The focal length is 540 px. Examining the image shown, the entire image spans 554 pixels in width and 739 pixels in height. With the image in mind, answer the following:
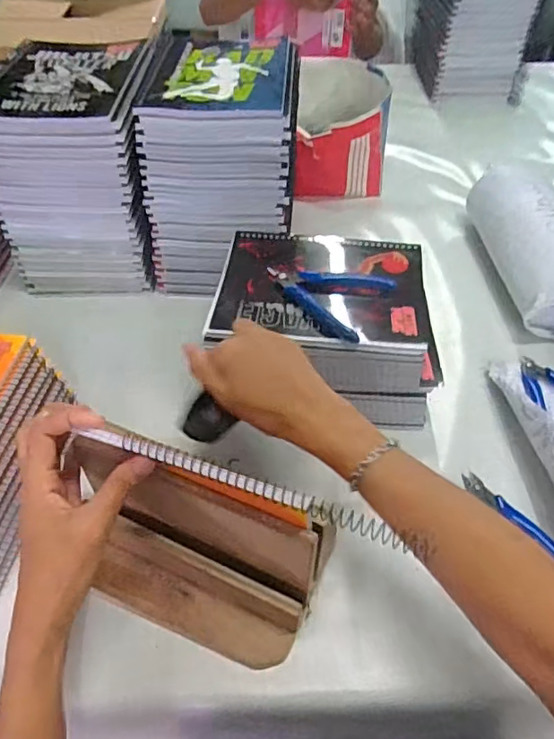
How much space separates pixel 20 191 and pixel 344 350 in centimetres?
39.3

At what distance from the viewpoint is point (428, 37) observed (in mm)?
1007

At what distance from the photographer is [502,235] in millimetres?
648

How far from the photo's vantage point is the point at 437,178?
2.596 feet

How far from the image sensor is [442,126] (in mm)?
987

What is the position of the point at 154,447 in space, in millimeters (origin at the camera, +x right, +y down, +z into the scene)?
(-81, 52, 356)

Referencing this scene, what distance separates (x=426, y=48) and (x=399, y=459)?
3.138ft

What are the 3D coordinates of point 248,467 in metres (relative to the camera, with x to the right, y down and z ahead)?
(-0.028, 0.099, 0.538)

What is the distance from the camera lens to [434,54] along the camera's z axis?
38.84 inches

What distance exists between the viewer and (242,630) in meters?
0.42

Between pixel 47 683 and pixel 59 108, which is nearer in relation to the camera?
pixel 47 683

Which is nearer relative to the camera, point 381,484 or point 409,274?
point 381,484

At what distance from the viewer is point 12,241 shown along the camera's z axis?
0.62 m

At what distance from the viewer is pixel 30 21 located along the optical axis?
1.16 metres

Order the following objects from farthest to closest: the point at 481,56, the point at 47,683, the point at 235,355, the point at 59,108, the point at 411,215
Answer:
the point at 481,56, the point at 411,215, the point at 59,108, the point at 235,355, the point at 47,683

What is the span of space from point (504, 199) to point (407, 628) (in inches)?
19.67

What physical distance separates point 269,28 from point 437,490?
97.9 cm

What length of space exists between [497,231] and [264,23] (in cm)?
66.1

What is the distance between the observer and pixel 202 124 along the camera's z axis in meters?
0.53

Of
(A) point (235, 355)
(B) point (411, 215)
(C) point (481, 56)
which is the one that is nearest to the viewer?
(A) point (235, 355)

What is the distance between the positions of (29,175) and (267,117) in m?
0.26

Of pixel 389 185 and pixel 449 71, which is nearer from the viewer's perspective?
pixel 389 185

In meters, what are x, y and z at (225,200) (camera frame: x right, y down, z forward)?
(-0.056, -0.182, 0.578)
